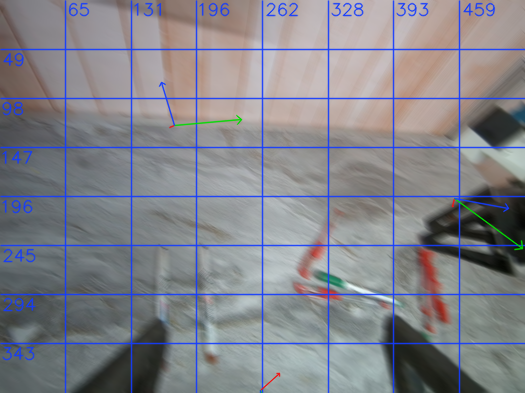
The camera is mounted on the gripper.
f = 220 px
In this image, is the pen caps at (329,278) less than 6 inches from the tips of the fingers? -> No
